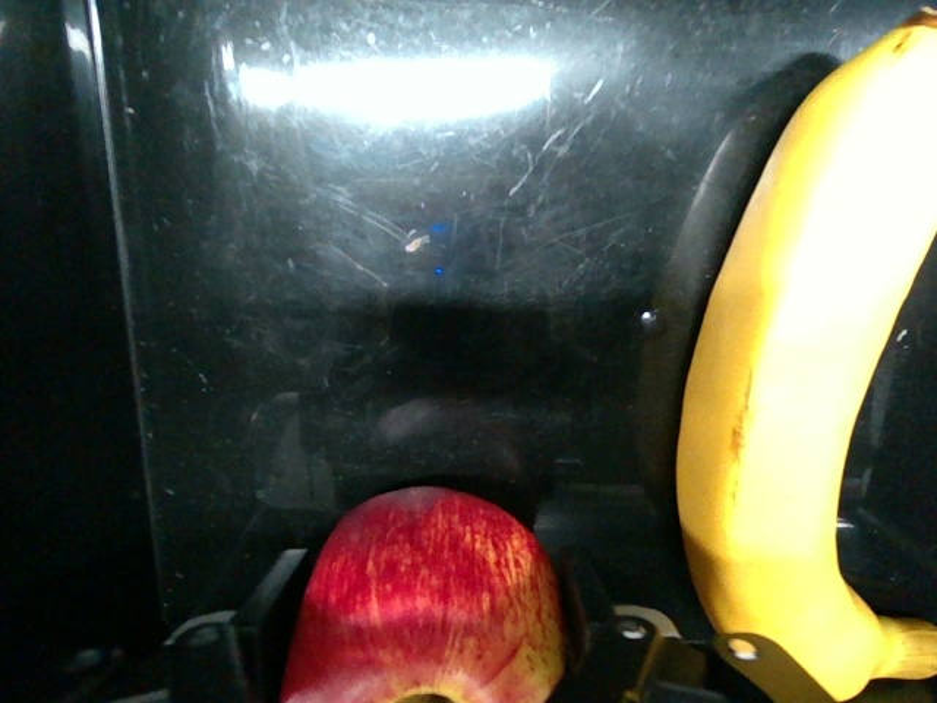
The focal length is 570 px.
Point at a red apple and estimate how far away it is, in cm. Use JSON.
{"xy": [426, 593], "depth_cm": 12.1}
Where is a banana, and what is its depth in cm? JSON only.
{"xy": [784, 425], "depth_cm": 13.3}
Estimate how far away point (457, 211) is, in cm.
15.4
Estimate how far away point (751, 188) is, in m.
0.155
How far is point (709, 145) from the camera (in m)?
0.152
